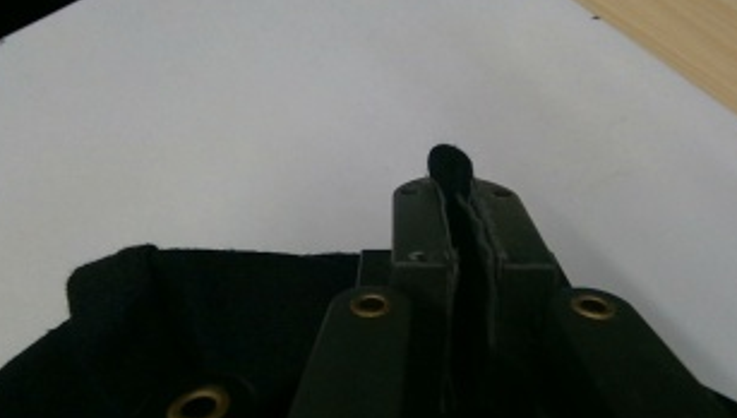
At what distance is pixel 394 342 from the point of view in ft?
0.214

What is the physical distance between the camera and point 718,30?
25.3cm

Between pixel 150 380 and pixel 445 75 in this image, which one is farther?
pixel 445 75

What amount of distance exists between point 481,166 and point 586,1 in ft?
0.448

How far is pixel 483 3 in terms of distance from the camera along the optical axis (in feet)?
0.840

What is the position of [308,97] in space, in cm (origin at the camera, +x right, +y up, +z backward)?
(-2.8, 5.3, -24.6)

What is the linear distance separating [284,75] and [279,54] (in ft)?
0.050

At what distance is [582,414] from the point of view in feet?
0.201

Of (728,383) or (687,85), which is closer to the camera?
(728,383)

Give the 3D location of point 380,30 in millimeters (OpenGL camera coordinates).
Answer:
(6, 90, -259)

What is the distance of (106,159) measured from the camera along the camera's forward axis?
0.813 ft

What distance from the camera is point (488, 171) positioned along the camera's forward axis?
212 millimetres

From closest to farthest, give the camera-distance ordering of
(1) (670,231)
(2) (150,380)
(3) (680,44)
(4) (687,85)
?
(2) (150,380), (1) (670,231), (4) (687,85), (3) (680,44)

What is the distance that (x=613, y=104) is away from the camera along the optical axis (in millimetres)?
217

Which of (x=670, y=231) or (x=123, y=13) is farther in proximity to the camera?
(x=123, y=13)

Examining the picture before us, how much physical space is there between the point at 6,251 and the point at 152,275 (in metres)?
0.177

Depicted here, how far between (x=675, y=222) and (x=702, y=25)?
0.133 metres

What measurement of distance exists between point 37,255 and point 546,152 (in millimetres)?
219

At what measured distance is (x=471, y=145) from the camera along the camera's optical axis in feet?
0.720

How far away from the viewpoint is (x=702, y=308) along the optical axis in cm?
17.5

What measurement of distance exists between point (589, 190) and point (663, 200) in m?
0.028

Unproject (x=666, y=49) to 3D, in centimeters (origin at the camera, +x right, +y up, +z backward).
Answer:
(15.2, 8.1, -25.3)

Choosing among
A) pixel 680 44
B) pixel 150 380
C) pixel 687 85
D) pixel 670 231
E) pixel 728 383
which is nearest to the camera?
pixel 150 380
